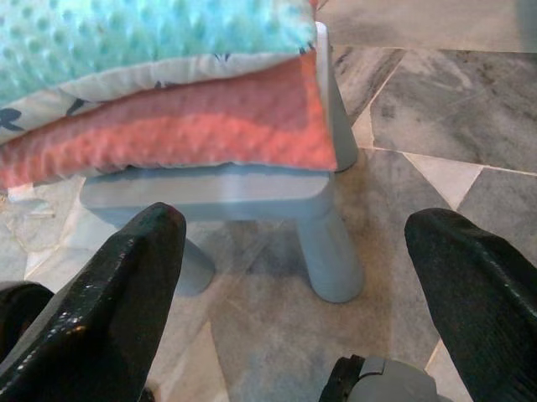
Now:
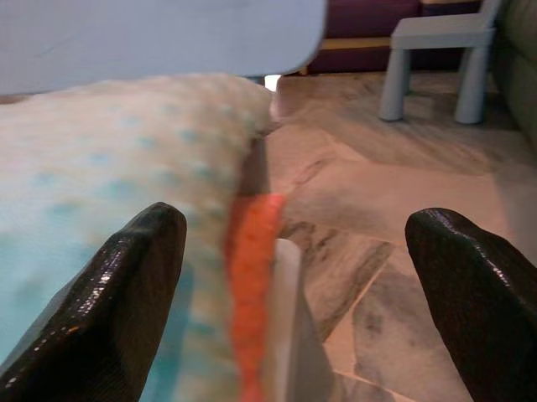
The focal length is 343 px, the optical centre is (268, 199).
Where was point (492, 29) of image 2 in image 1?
out of view
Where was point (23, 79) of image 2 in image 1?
out of view
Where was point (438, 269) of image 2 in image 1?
on the gripper
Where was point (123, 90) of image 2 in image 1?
out of view
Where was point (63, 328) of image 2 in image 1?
on the gripper
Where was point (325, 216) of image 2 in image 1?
[341, 35]
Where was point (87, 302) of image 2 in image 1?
on the gripper
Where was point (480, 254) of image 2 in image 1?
on the gripper
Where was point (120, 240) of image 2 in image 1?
on the gripper
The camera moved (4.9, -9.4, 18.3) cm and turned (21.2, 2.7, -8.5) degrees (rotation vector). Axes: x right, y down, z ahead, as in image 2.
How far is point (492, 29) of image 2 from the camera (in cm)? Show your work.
Match in image 1: out of view, so can't triangulate
Depth by eye: about 99.5 cm
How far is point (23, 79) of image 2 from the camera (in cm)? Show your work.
Match in image 1: out of view, so can't triangulate
Depth by eye: about 33.5 cm
